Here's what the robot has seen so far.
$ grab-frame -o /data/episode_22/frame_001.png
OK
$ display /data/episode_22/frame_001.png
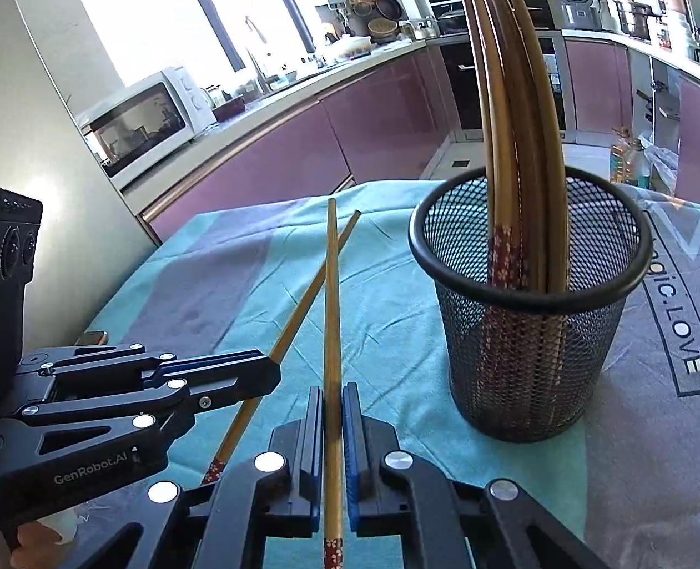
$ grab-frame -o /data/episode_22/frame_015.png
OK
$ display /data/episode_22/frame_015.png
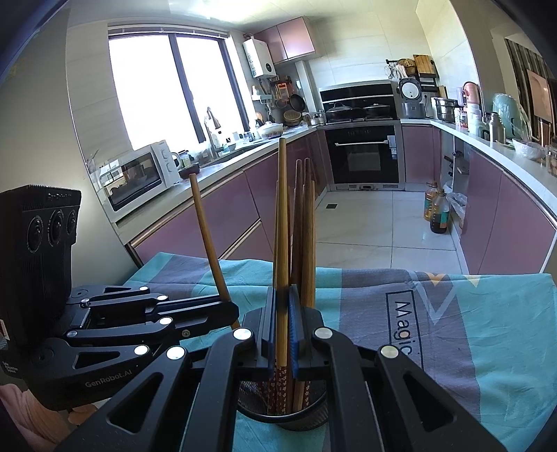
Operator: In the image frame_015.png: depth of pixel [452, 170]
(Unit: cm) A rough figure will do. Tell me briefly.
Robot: 122 cm from the camera.
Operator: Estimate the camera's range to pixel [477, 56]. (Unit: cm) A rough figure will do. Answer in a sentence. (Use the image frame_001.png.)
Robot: It's 12 cm away.
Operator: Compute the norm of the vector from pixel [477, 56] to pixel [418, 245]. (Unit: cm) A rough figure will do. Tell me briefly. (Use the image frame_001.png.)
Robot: Estimated: 10 cm.
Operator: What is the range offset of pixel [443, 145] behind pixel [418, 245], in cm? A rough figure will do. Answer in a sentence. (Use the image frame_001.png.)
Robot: Pixel [443, 145] is 209 cm farther back.
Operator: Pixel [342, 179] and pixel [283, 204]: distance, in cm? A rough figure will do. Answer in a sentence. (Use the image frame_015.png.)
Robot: I get 241 cm.
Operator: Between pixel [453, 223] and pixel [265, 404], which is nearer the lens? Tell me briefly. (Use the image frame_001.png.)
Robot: Pixel [453, 223].
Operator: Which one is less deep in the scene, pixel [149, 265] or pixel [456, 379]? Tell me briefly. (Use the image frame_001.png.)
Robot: Pixel [456, 379], I think.
